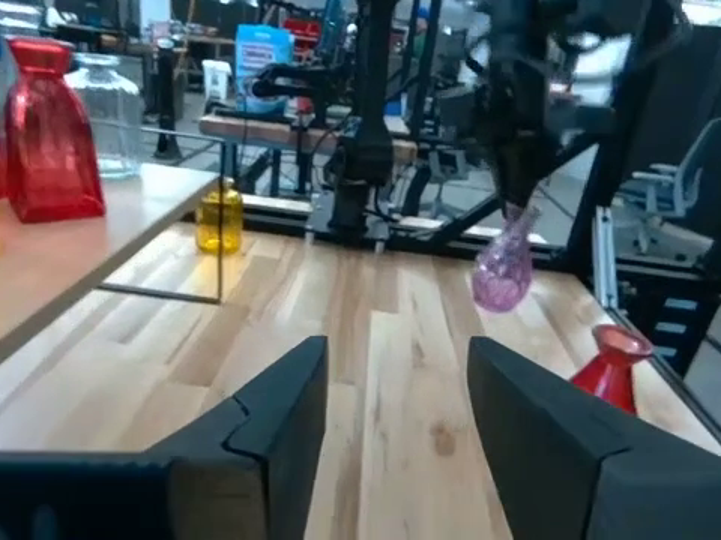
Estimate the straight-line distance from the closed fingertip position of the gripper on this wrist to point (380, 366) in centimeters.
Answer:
36.9

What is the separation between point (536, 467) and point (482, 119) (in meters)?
0.40

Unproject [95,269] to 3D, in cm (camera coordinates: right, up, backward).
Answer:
(-14.8, 0.0, -27.0)

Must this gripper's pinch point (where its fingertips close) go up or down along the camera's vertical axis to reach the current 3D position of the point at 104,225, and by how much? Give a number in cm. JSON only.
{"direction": "up", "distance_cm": 5.0}

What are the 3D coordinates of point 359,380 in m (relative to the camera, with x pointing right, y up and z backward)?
(-0.001, -0.102, -0.446)

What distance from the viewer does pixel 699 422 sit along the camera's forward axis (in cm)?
45.0

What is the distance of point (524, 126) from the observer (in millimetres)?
421

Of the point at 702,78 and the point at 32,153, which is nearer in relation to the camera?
the point at 32,153

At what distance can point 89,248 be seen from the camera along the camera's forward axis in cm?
29.1

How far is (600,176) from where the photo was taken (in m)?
0.71

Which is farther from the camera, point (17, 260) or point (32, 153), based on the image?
point (32, 153)

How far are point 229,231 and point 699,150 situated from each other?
4.12 meters

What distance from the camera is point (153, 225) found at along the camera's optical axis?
1.121ft

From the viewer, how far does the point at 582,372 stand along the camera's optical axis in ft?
1.28

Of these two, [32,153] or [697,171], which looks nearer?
[32,153]

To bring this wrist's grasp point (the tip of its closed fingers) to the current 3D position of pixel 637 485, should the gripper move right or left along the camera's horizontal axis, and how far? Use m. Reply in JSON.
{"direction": "right", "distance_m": 0.020}

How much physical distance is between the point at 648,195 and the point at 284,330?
3.90 meters

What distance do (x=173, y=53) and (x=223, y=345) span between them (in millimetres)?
5439

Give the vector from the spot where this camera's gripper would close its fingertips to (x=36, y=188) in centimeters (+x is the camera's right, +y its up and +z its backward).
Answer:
(-21.9, 7.3, -20.1)

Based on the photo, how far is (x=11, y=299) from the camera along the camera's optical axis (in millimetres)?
228

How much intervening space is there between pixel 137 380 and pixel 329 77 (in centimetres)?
162.7

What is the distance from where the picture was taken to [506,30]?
42.7 centimetres

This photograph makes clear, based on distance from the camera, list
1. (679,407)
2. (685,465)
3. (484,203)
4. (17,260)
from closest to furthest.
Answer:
(685,465), (17,260), (679,407), (484,203)

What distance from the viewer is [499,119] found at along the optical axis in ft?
1.39

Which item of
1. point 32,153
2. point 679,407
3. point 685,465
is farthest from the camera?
point 679,407

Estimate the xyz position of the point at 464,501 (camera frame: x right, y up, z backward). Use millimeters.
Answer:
(72, -161, -334)

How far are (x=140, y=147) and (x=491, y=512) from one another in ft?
1.38
